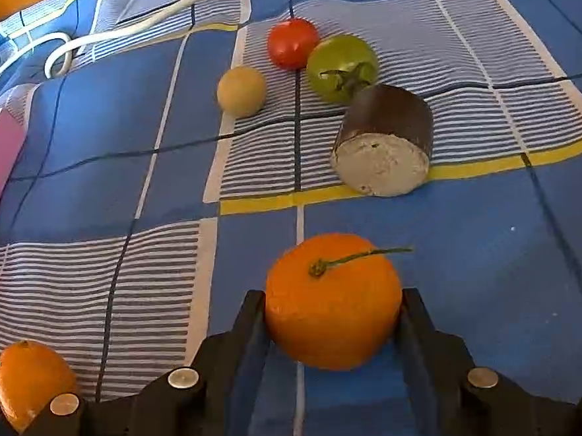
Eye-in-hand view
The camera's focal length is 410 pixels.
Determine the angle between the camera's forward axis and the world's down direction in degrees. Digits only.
39
